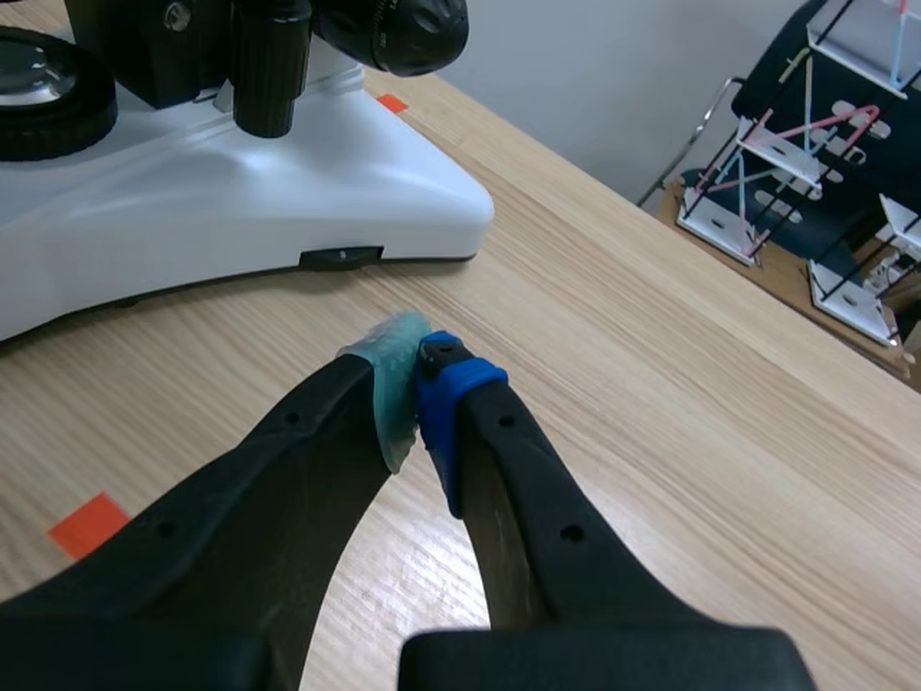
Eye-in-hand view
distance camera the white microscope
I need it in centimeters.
Approx. 22.2 centimeters.
